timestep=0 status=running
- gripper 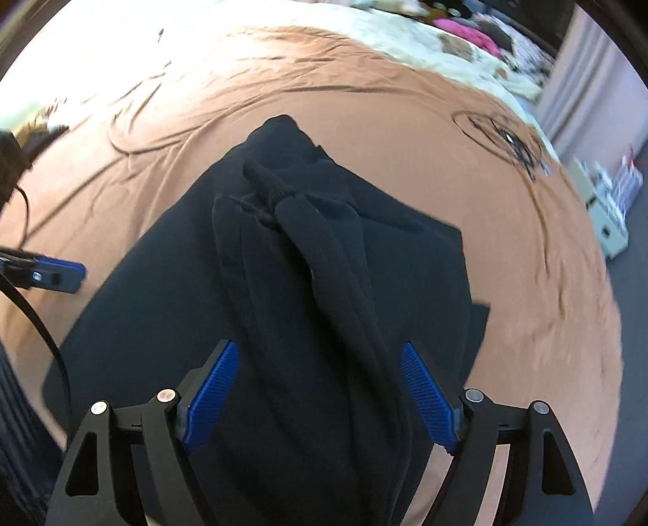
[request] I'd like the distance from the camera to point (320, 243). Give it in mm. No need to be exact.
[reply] 167 mm
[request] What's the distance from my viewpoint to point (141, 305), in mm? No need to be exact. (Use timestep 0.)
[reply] 165 mm
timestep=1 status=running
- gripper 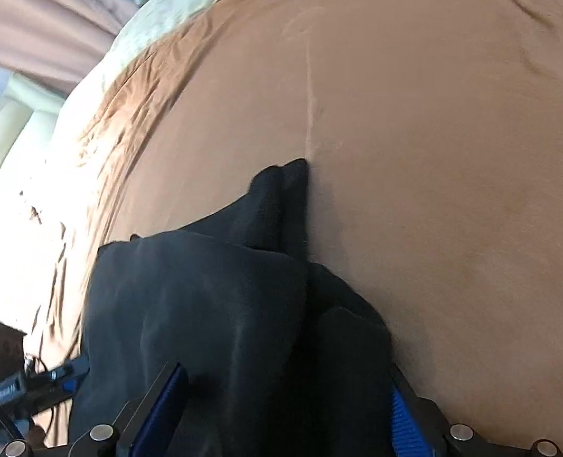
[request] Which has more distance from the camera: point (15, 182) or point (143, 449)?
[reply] Point (15, 182)
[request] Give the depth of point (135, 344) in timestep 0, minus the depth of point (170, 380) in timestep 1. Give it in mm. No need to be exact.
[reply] 52 mm
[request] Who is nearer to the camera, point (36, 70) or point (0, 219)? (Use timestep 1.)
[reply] Point (0, 219)
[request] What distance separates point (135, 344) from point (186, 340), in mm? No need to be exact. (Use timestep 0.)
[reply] 45 mm
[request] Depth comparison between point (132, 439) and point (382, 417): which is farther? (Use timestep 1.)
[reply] Point (382, 417)
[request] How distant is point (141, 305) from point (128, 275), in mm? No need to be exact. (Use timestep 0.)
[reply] 33 mm
